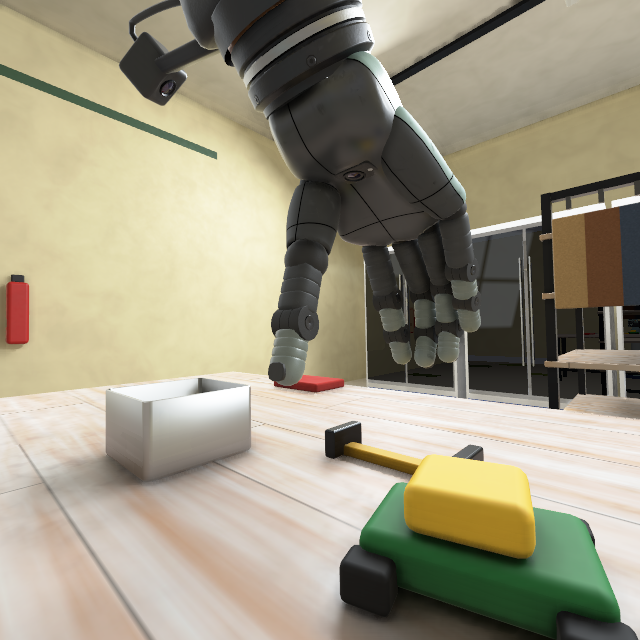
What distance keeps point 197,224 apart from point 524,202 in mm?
4685

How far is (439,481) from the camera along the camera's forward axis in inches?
7.81

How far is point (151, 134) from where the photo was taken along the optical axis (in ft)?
13.19

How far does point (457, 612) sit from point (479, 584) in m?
0.03

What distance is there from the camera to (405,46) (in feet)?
11.93

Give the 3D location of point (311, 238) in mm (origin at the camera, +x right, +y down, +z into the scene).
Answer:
(-4, -40, 169)

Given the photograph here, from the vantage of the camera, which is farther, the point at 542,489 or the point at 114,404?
the point at 114,404

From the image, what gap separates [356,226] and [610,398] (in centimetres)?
290.3

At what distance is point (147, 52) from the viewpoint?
0.19 m

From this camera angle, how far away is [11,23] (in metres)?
3.14

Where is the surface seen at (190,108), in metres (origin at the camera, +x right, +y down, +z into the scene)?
(-1.649, -2.694, 4.390)

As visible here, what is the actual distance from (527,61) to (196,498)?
17.378 ft

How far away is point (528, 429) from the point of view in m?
0.49

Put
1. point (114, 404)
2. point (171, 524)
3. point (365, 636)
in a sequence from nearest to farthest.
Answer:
point (365, 636)
point (171, 524)
point (114, 404)

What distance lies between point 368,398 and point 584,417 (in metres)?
0.37

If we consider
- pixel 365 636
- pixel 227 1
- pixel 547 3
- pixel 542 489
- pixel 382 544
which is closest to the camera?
pixel 227 1

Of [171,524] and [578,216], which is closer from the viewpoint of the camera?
[171,524]

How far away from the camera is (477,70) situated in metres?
3.99

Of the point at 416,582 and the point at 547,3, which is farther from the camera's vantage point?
the point at 547,3

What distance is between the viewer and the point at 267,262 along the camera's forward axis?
5.22m

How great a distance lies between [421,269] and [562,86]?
18.962 ft

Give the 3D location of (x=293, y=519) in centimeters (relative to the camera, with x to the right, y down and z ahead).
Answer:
(-2.1, 15.6, 26.9)

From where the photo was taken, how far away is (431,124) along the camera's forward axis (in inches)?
198.12
